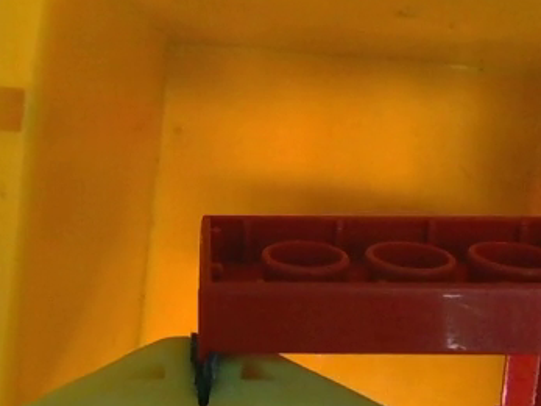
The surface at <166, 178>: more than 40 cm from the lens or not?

No

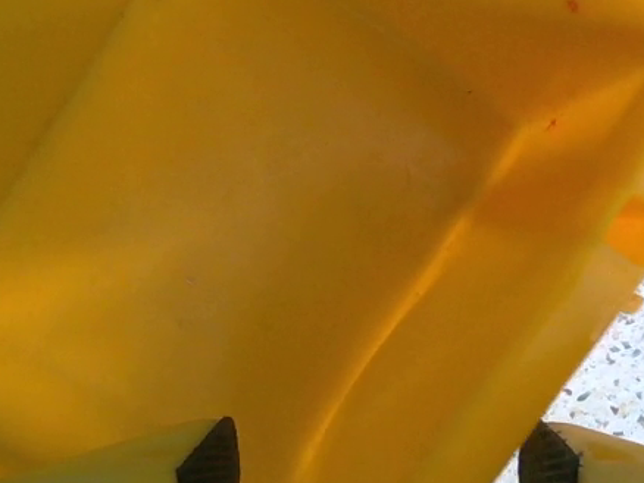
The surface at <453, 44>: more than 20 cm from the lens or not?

No

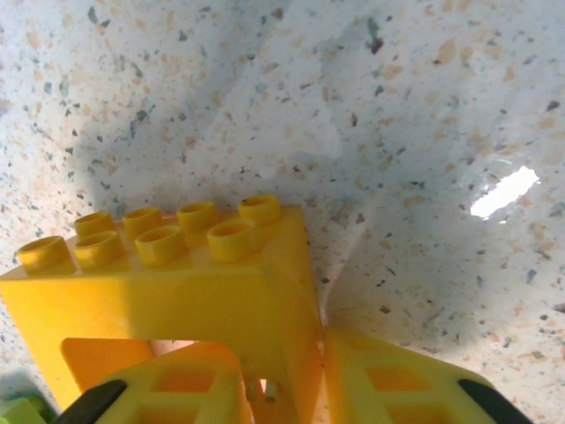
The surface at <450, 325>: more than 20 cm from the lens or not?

No

